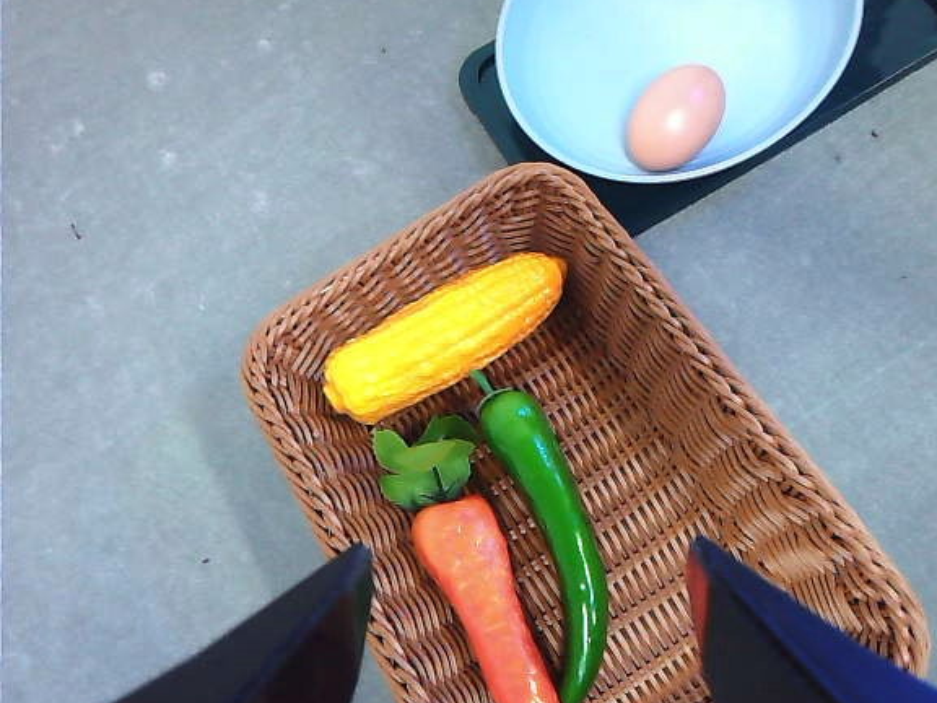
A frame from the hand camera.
farther from camera: the black tray or the green vegetable at x=518, y=432? Use a full sentence.
Given the black tray and the green vegetable at x=518, y=432, the farther one from the lens is the black tray.
Can you estimate how long the egg is (meters)? Tell me briefly.
Taking its longest dimension, the egg measures about 0.070 m.
Could you figure out which of the carrot at x=461, y=544 and the egg is farther away? Use a full sentence.
Between the egg and the carrot at x=461, y=544, the one that lies farther from the camera is the egg.
What distance separates the basket from the camera (meters)? Tell me briefly.
From the lens, the basket is about 0.366 m away.
